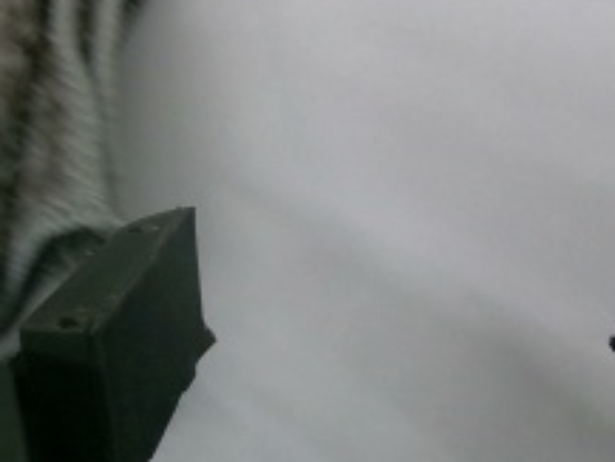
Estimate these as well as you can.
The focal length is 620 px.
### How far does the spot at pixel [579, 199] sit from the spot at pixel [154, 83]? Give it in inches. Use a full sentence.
Measured in 3D, the distance from the spot at pixel [154, 83] to the spot at pixel [579, 199] is 4.7in.

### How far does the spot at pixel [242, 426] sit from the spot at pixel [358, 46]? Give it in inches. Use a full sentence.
Measured in 3D, the distance from the spot at pixel [358, 46] to the spot at pixel [242, 426] is 4.1in.

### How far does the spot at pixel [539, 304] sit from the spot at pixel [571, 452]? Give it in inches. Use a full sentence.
Measured in 3D, the distance from the spot at pixel [571, 452] to the spot at pixel [539, 304] is 1.3in.

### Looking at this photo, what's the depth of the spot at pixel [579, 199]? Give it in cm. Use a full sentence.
The z-distance from the camera to the spot at pixel [579, 199] is 14.2cm.

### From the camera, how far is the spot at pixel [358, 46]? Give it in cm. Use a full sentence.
The distance from the camera to the spot at pixel [358, 46] is 17.1cm.

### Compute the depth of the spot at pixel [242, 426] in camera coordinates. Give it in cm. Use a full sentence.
The camera is separated from the spot at pixel [242, 426] by 13.6cm.

